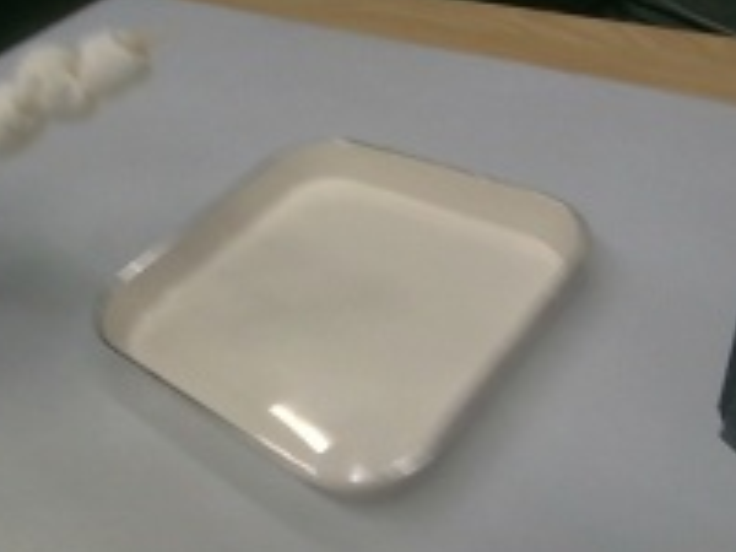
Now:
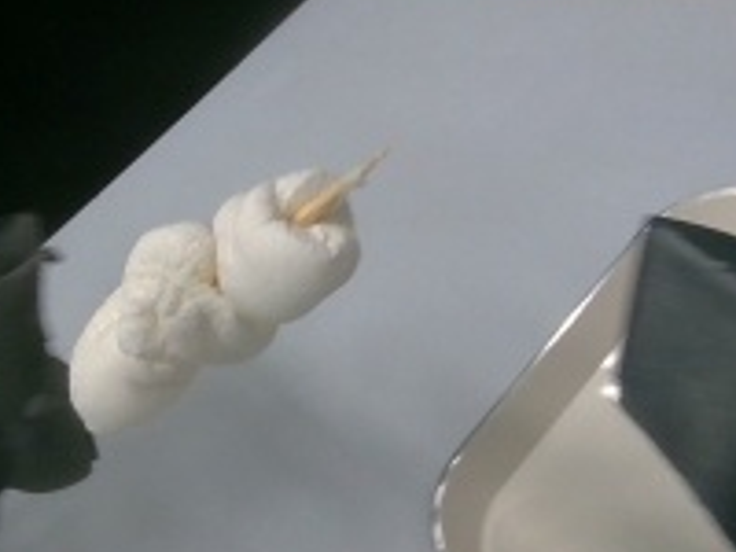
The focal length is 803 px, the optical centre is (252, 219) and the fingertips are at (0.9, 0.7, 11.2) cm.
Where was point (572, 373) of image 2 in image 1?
[217, 228]
